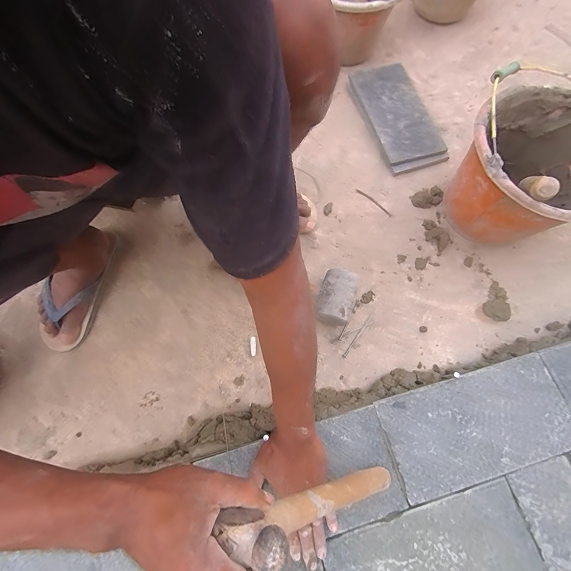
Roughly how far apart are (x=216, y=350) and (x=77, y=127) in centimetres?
44.8

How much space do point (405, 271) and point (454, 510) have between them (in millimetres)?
416

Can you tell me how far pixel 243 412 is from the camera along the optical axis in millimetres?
524

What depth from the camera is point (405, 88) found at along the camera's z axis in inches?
30.15

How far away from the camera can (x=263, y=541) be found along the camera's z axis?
0.209m

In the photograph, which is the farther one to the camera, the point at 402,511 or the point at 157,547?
the point at 402,511

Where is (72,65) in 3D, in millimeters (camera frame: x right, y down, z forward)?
(-101, -104, 137)

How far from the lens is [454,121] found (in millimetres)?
771

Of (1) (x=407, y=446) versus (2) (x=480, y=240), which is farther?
(2) (x=480, y=240)

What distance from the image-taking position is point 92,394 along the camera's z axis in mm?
542

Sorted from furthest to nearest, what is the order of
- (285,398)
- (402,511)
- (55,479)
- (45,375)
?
(45,375) > (402,511) > (285,398) > (55,479)

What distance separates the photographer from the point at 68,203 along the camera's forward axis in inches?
10.95

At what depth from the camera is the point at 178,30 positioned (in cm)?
12.3

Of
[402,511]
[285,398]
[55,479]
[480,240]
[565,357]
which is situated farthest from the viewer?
[480,240]

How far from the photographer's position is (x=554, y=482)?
1.456 ft

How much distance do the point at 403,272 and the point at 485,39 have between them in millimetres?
867

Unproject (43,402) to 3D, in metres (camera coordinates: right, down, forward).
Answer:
(-0.450, 0.218, 0.540)

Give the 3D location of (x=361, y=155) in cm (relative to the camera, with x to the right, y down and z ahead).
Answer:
(19.2, -32.6, 72.9)

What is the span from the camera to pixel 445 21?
2.900 feet

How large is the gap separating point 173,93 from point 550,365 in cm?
66.3

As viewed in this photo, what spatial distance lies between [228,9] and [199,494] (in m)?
0.311

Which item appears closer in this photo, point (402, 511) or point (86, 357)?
point (402, 511)

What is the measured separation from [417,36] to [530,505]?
1.175 m
